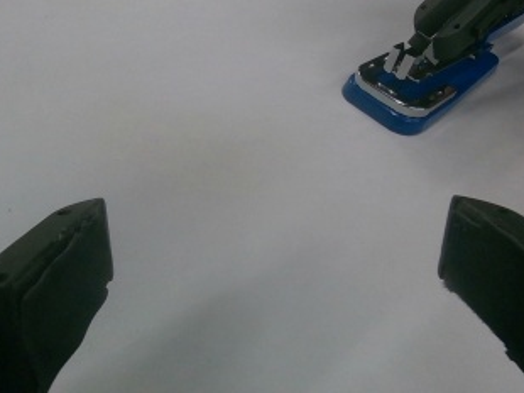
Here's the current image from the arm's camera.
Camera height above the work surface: 14.1 cm
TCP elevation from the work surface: 5.0 cm
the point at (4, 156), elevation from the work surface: 0.0 cm
